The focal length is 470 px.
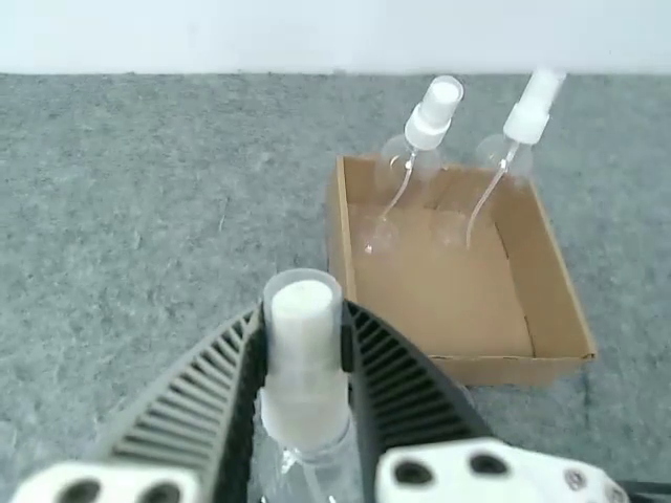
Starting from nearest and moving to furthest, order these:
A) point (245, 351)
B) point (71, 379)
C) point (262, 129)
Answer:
point (245, 351), point (71, 379), point (262, 129)

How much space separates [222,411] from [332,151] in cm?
39.7

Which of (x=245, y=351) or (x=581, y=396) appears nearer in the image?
(x=245, y=351)

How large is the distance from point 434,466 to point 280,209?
0.353 m

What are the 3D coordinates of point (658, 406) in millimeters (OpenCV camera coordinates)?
(249, 116, 362)

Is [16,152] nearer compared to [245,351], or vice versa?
[245,351]

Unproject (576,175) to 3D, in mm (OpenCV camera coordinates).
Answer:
(255, -85, 502)

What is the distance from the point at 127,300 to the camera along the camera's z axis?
34.2cm

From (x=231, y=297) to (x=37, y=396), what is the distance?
0.445 feet

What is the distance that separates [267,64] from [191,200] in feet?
0.673

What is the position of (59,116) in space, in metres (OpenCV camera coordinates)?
(-0.252, -0.127, 0.434)

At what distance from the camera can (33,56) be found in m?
0.451

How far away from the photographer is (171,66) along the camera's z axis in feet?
1.625

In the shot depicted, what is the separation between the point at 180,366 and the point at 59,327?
0.890ft

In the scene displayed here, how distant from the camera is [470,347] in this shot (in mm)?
369

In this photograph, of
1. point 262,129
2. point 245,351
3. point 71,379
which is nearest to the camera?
point 245,351

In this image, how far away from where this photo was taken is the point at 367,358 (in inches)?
4.22

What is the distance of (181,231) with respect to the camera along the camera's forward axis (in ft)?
1.257

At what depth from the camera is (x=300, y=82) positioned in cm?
51.4

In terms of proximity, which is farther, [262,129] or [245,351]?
[262,129]

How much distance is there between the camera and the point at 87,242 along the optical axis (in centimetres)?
36.4

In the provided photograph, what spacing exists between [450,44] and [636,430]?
1.417 feet

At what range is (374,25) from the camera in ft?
1.667
